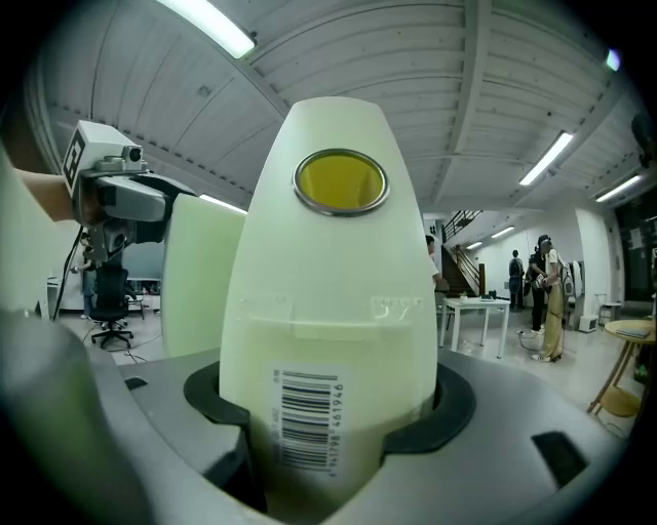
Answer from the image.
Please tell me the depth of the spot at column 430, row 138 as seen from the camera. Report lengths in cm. 151.8 cm
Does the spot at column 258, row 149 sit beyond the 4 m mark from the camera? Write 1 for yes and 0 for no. 0
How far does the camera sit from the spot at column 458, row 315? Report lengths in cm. 147.1 cm
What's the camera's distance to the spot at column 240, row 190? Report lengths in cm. 295.6 cm
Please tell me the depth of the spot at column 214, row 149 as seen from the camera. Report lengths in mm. 1741 mm
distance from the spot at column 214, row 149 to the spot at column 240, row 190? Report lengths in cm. 123.3 cm
